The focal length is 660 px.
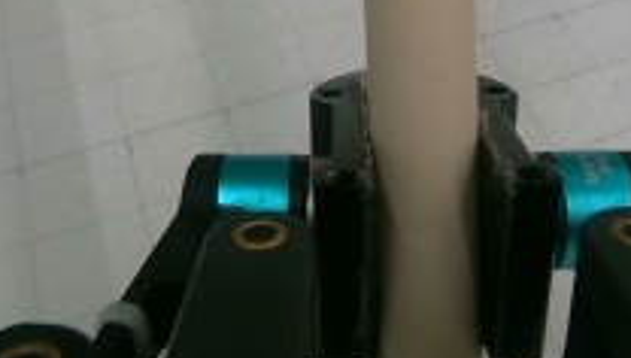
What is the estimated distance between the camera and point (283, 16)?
0.18 m

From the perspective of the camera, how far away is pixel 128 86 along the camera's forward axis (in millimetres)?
167

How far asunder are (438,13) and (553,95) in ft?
0.34

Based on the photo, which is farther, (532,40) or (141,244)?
(532,40)

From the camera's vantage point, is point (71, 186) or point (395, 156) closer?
point (395, 156)

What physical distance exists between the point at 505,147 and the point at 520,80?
97mm

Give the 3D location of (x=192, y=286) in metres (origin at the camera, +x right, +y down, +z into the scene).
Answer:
(-0.011, 0.010, 0.063)

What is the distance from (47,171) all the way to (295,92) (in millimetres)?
62

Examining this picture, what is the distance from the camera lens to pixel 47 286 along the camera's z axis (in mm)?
143

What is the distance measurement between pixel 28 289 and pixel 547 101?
0.421ft

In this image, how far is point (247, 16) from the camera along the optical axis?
0.18 meters

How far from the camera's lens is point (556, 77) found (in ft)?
0.56

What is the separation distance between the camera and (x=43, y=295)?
142 millimetres

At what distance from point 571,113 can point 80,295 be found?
0.12 meters

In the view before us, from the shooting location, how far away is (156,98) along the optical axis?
0.17 metres

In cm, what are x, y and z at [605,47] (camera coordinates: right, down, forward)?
(7.9, -3.6, 17.5)

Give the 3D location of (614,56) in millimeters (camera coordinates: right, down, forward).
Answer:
(81, -33, 173)

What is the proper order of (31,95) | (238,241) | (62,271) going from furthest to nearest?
(31,95) > (62,271) > (238,241)

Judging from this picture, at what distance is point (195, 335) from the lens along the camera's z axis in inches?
2.24

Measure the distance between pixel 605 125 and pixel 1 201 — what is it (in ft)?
0.47

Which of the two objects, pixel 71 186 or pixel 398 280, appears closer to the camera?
pixel 398 280

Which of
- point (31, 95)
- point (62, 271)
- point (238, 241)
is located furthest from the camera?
point (31, 95)

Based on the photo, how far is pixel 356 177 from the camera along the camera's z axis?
0.07m
